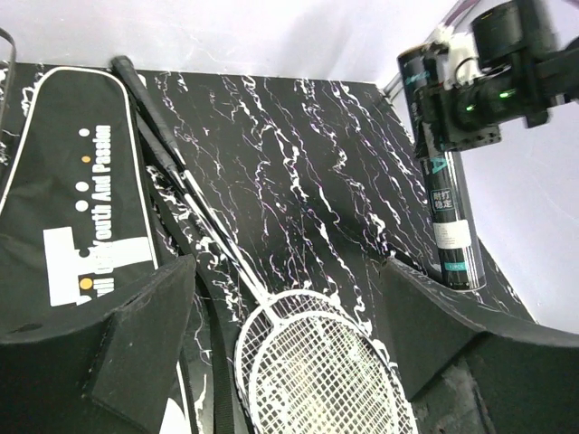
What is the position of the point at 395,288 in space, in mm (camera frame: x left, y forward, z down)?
(-37, 125, 24)

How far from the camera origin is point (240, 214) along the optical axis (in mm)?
506

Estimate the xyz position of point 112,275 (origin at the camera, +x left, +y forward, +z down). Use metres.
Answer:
(0.189, 0.373, 0.059)

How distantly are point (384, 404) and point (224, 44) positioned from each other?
601mm

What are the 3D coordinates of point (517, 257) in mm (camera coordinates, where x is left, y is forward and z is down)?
(-497, 765, 81)

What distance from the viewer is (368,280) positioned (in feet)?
1.813

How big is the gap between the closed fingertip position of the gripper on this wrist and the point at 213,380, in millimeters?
291

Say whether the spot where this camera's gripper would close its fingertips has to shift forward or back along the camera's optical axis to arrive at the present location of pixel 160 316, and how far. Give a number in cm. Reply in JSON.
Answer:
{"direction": "back", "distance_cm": 4.1}

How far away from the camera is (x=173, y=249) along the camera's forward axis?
43.5 cm

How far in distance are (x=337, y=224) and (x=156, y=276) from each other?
482 millimetres

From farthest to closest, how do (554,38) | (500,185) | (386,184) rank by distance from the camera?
1. (500,185)
2. (386,184)
3. (554,38)

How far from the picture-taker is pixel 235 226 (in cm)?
49.3

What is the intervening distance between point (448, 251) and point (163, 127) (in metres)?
0.476

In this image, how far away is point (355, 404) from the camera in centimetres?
43.9

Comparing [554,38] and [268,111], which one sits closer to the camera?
[554,38]

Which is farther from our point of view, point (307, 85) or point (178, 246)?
point (307, 85)

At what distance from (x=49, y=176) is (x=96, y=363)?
396 mm

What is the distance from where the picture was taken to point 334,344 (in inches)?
18.47

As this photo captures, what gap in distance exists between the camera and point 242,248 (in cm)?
48.0

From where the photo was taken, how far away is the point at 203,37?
1.839 ft

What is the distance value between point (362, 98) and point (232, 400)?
2.275 ft

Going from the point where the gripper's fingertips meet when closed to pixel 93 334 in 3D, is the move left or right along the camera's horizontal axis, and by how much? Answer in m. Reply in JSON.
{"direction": "left", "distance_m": 0.039}

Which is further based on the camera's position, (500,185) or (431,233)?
(500,185)

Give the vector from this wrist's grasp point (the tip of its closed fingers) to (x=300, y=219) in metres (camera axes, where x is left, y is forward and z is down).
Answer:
(-0.017, 0.403, -0.021)

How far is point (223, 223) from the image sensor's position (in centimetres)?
48.5

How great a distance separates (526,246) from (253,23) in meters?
0.704

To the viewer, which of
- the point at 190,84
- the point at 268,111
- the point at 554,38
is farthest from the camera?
the point at 268,111
